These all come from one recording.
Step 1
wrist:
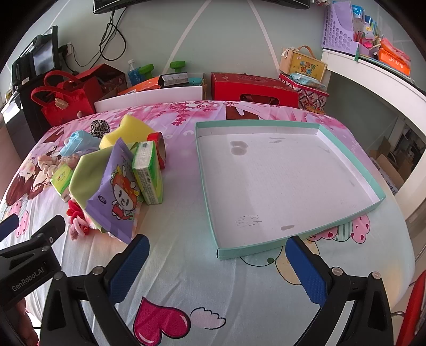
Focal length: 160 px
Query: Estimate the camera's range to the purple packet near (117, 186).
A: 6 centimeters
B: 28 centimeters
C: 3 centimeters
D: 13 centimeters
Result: D
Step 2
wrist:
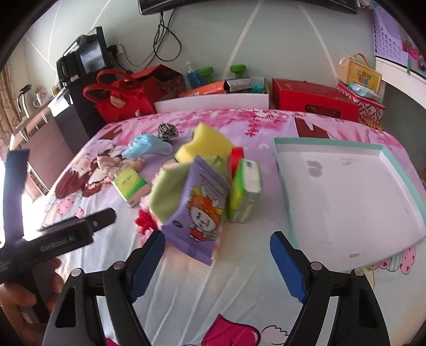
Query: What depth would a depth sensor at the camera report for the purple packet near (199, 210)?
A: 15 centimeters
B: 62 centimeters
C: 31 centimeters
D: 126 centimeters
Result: A
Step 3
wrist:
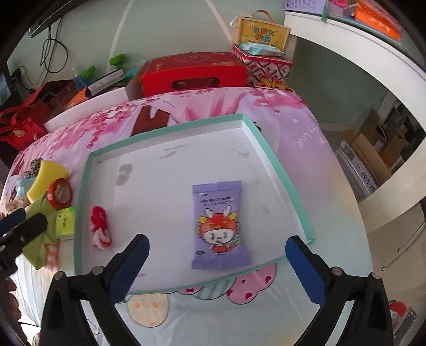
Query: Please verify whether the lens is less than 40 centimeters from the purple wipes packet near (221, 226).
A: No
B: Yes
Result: B
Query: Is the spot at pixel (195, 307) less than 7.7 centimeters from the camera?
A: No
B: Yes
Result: A
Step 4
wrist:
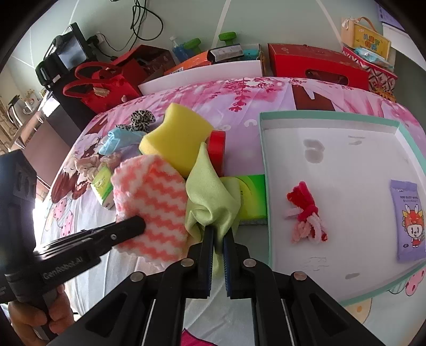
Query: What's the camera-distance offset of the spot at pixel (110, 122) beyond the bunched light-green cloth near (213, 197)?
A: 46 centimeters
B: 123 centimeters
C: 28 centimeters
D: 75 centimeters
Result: C
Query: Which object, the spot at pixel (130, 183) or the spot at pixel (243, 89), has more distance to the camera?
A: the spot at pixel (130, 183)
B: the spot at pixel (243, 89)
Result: B
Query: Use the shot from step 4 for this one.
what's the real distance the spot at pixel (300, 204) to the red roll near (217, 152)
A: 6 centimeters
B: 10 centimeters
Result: B
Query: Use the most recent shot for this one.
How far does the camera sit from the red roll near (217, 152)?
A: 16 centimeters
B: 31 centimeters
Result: A
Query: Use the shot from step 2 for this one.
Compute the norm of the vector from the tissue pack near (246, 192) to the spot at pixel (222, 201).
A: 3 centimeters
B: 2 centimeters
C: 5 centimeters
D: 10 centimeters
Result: A
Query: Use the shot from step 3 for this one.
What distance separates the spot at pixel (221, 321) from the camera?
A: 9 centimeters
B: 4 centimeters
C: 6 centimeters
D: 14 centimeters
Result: D
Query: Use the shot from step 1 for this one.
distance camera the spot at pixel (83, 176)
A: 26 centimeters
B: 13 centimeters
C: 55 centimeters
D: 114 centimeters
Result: B
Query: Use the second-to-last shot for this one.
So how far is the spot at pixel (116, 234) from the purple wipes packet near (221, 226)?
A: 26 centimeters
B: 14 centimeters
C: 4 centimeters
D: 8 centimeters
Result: B
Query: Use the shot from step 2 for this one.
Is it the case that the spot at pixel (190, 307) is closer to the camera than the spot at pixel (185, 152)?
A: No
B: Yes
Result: B
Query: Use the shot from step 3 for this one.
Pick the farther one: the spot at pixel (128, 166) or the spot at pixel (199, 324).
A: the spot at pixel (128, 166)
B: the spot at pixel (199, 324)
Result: A
